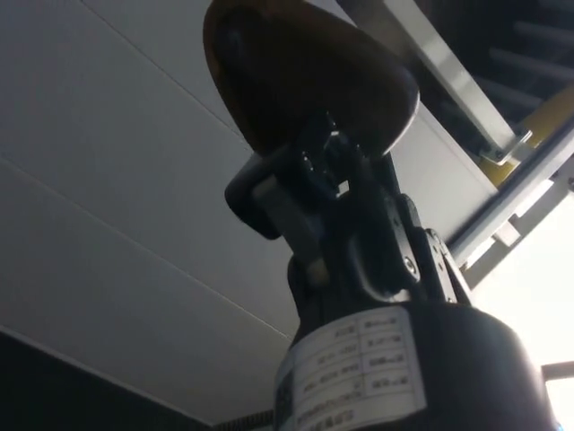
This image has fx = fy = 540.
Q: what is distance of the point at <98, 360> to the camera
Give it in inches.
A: Roughly 62.7 inches
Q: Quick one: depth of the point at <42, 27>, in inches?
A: Roughly 47.9 inches
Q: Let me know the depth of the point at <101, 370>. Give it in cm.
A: Roughly 161.3 centimetres
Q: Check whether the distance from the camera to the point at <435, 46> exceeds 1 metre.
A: Yes
